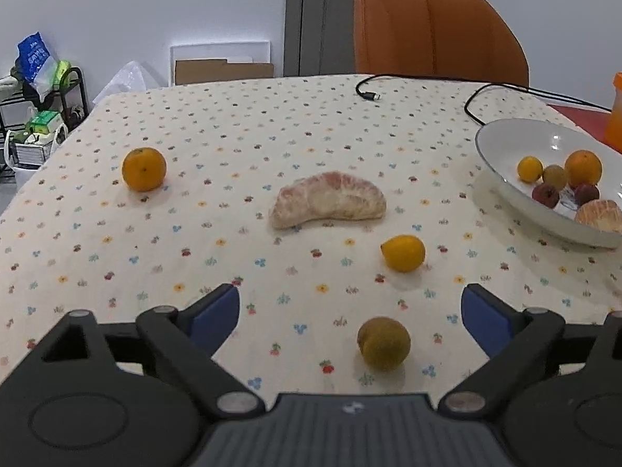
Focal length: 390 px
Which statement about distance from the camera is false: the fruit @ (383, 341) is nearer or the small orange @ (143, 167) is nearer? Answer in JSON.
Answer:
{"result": "the small orange is nearer"}
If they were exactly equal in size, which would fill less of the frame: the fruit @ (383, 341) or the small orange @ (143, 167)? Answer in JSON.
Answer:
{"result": "the small orange"}
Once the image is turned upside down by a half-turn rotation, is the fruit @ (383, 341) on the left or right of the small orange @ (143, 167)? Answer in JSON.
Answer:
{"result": "left"}
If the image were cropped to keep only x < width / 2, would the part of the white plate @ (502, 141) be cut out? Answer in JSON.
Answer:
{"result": "yes"}
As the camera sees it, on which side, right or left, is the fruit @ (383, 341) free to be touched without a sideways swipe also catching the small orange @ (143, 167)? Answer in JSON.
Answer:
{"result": "right"}
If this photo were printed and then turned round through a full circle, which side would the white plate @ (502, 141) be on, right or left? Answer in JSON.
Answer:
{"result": "right"}
